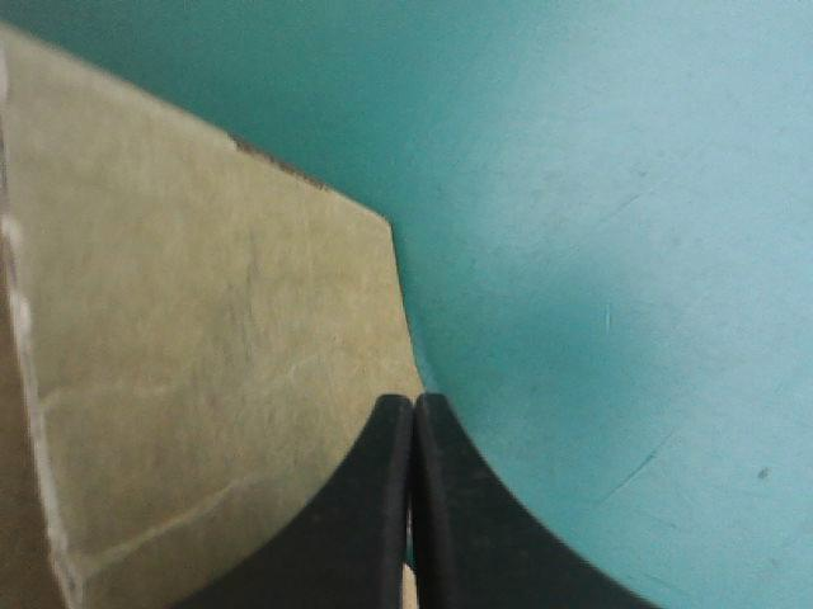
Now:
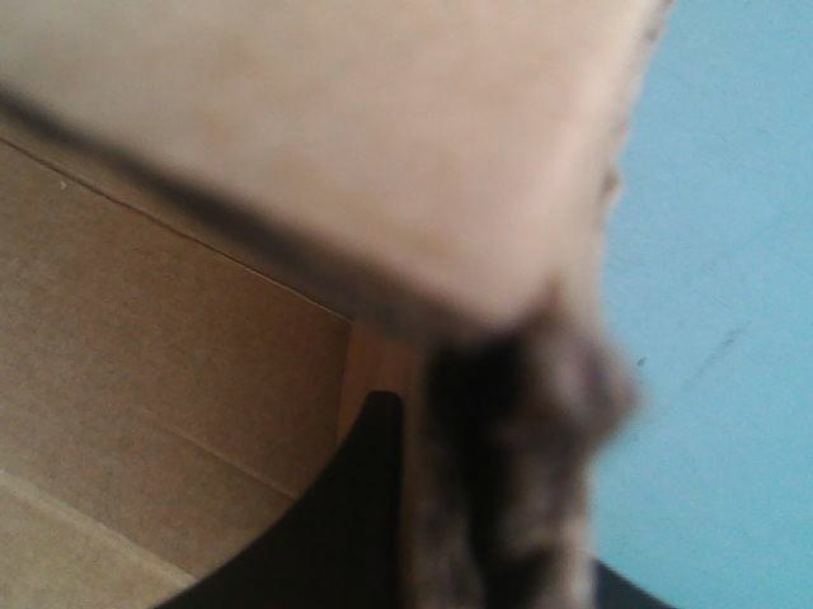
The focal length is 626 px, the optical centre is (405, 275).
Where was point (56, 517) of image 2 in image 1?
out of view
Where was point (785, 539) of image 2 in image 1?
out of view
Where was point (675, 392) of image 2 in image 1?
[810, 518]
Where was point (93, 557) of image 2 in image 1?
out of view
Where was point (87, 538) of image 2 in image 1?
out of view
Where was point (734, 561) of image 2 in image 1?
out of view
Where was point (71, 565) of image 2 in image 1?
out of view
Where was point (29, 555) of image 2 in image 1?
out of view
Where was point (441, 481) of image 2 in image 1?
on the gripper
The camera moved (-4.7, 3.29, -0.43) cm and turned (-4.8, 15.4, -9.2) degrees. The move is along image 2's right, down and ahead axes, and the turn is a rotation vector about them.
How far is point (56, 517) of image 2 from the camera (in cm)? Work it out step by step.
In image 1: out of view, so can't triangulate
Depth by eye ≈ 25.9 cm
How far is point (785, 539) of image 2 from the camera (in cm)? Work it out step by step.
In image 1: out of view, so can't triangulate
Depth by eye ≈ 25.8 cm
